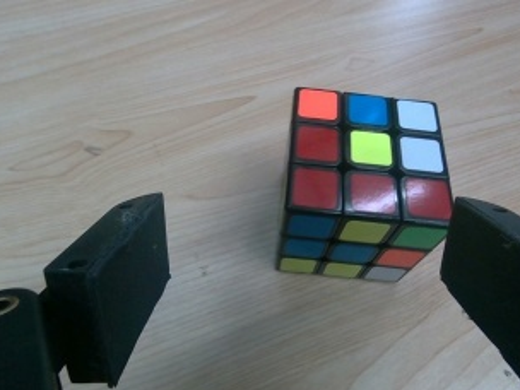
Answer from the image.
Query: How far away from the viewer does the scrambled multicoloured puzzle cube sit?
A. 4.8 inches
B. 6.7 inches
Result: A. 4.8 inches
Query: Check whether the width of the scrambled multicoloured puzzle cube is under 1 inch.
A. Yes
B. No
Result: B. No
